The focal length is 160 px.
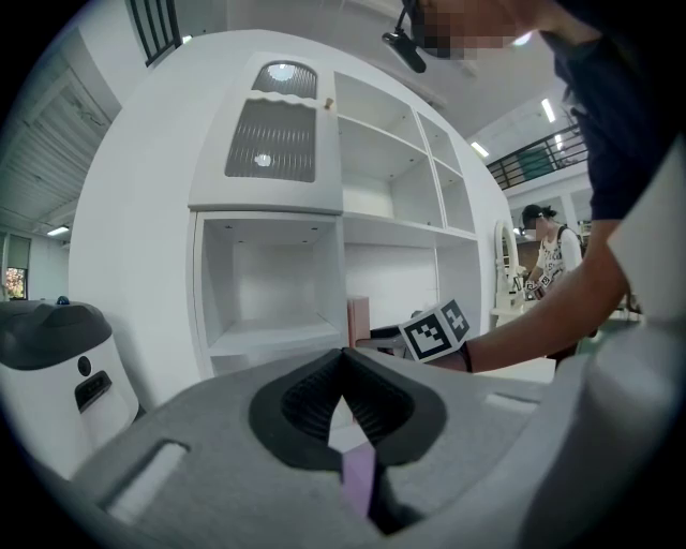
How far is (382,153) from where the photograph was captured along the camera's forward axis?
51.4 centimetres

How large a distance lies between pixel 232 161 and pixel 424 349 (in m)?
0.459

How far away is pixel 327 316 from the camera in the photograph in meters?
0.410

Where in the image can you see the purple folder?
[359,480]

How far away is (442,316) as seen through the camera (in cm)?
19.0

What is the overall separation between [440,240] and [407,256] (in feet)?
0.584

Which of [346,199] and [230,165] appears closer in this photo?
[230,165]

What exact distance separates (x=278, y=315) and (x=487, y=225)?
5.675 feet

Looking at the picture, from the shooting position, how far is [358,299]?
0.333 m

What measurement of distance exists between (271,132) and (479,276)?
91.8cm

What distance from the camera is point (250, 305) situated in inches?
18.21

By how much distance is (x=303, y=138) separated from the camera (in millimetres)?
296

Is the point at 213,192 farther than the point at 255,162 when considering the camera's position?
No

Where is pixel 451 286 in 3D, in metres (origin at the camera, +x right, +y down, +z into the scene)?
(0.575, 0.076, 0.755)

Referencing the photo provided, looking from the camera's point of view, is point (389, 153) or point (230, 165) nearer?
point (230, 165)

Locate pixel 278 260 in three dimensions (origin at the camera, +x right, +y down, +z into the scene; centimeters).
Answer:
(-20.9, -4.0, 50.4)

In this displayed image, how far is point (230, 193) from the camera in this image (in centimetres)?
23.8

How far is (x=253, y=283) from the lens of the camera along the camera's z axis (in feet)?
1.544
